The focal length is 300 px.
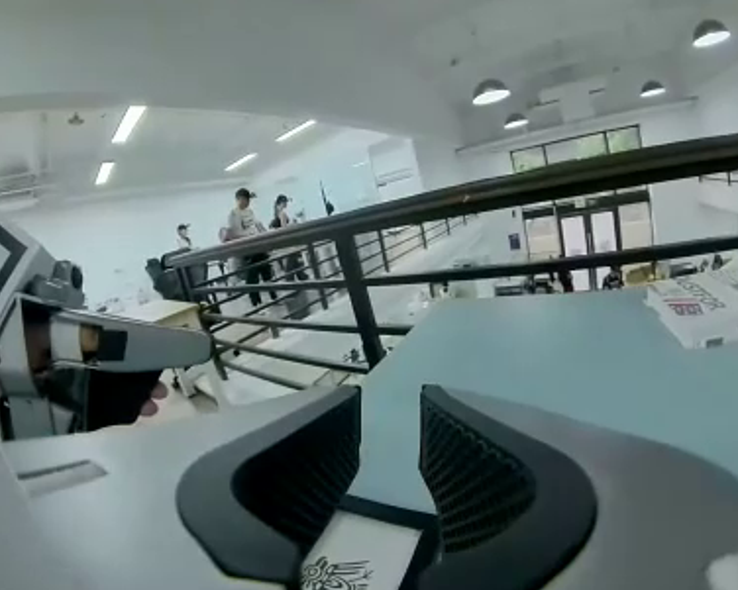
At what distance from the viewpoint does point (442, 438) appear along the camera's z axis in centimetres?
9.5

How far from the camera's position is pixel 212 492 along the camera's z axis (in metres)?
0.054

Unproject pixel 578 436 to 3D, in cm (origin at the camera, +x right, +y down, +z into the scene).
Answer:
(5.2, 3.8, 6.4)

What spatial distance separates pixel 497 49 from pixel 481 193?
4324 mm

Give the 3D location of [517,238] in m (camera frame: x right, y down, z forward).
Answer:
(3.231, -1.167, 5.874)

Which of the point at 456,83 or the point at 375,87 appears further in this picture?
the point at 456,83

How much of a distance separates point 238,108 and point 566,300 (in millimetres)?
2614

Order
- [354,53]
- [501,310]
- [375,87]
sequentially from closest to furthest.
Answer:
1. [501,310]
2. [354,53]
3. [375,87]

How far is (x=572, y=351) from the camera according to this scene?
0.356 meters

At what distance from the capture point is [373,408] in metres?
0.379

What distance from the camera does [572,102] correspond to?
150.22 inches

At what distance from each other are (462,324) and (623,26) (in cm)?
528.8

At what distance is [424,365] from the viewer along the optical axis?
443 millimetres

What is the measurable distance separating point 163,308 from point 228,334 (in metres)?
0.701

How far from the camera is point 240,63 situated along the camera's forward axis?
186.7 cm

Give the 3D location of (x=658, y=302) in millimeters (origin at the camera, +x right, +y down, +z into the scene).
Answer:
(444, 33, 344)

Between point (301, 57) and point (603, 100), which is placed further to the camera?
point (603, 100)

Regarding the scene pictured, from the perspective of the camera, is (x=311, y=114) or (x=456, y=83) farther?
(x=456, y=83)

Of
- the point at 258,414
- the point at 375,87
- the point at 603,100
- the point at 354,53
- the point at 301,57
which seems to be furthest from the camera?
the point at 603,100

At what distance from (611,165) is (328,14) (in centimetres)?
337.6

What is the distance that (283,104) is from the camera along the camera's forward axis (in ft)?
7.600

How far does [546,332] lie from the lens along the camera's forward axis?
42.1cm

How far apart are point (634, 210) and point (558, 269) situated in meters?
6.198
